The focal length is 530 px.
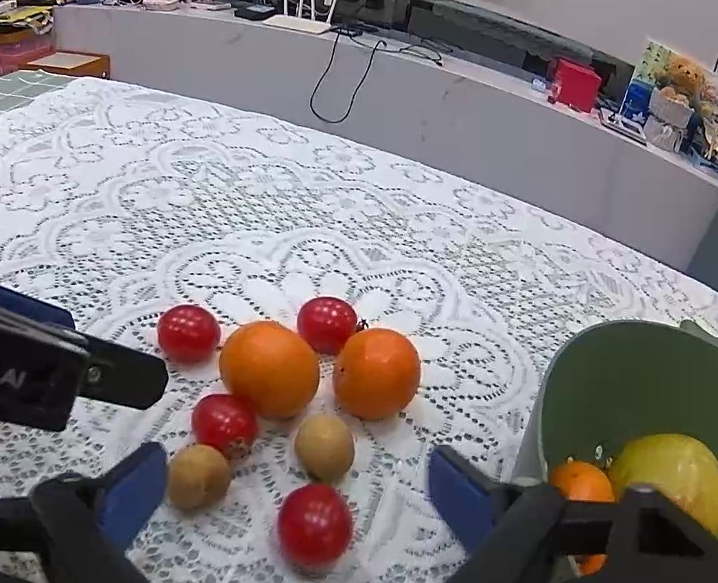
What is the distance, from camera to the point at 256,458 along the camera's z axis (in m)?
0.229

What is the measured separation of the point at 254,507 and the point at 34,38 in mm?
2156

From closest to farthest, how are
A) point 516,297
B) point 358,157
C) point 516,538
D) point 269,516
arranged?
1. point 516,538
2. point 269,516
3. point 516,297
4. point 358,157

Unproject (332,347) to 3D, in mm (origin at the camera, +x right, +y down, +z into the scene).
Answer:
(-14, 30, 282)

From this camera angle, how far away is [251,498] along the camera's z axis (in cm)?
21.2

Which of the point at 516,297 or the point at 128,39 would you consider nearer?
the point at 516,297

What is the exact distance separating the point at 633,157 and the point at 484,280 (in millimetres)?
1244

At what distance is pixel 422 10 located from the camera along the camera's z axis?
5.244ft

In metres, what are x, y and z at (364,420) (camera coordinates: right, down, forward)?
(0.003, 0.063, 0.260)

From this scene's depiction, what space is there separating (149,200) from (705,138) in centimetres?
165.0

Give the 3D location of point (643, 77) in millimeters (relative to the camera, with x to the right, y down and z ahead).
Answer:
(904, -673, 1417)

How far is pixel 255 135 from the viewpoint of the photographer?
1.678 feet

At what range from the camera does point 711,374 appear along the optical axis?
9.25 inches

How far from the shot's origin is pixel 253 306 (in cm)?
30.9

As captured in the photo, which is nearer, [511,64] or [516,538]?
[516,538]

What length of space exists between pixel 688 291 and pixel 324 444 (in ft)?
1.386

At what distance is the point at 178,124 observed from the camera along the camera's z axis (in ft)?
1.677

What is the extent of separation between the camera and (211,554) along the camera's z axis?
0.188 meters

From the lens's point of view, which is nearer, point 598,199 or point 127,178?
point 127,178

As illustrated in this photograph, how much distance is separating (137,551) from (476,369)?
0.209m

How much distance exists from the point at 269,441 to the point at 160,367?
0.303ft

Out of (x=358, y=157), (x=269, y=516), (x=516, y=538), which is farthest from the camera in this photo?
(x=358, y=157)

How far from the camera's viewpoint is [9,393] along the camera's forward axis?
91mm
